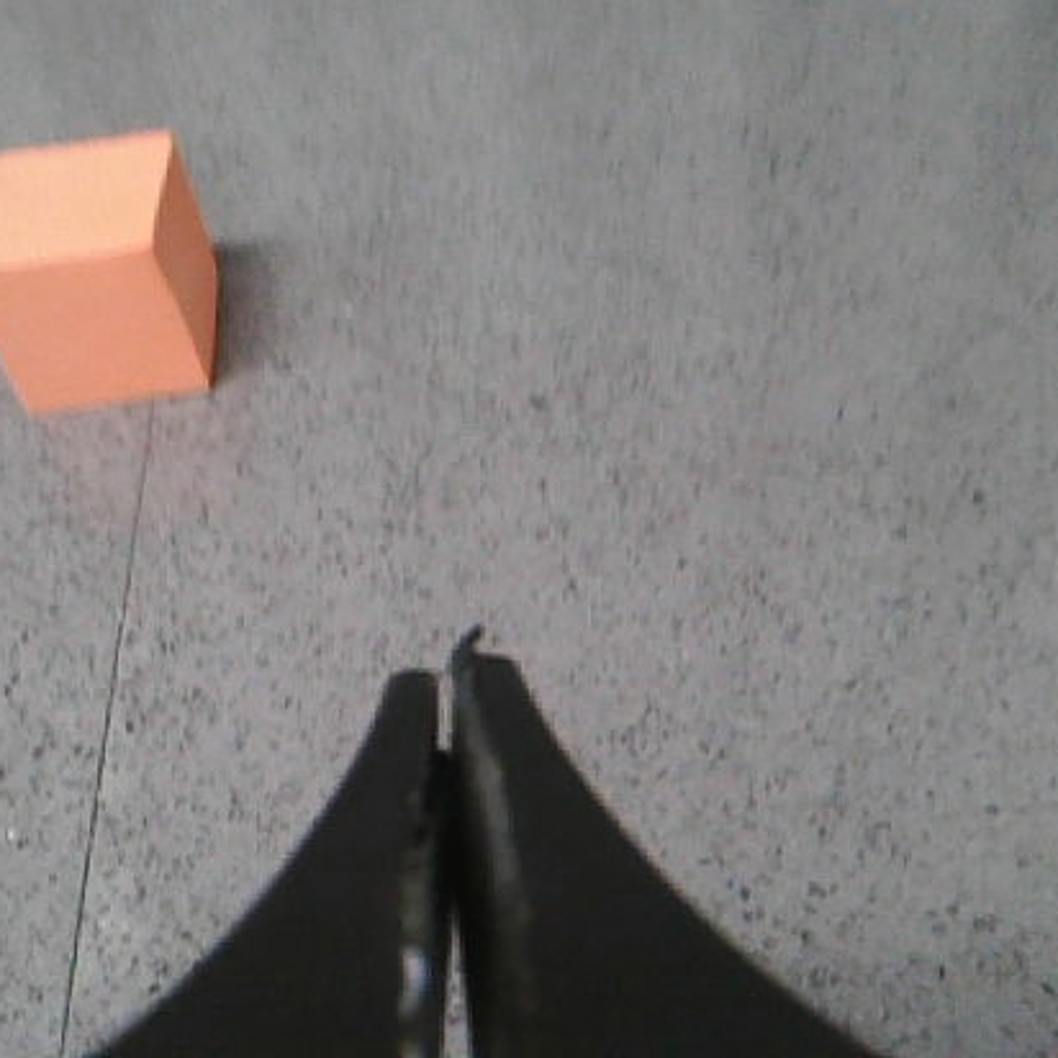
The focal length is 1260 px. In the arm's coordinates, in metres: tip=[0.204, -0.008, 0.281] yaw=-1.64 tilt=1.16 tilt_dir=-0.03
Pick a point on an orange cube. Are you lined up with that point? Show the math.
Orange cube: at (93, 270)
Where the gripper would land if lowered vertically: below the image
Gap right in the image ≈ -0.114 m
Gap up in the image ≈ 0.237 m
Image right, in the arm's axes = (cos(yaw), sin(yaw)) = (cos(-1.64), sin(-1.64)) = (-0.069, -0.998)
Image up, in the arm's axes = (-sin(yaw), cos(yaw)) = (0.998, -0.069)
Move = gap right * image right + gap up * image up = -0.114 * (-0.069, -0.998) + 0.237 * (0.998, -0.069) = (0.244, 0.097) m
Target = tip + move = (0.204, -0.008) + (0.244, 0.097) = (0.448, 0.089) m
Length of the move = sqrt(0.244^2 + 0.097^2) = 0.263 m
Lined up (within 0.02 m)? 0.263 >= 0.02, so no
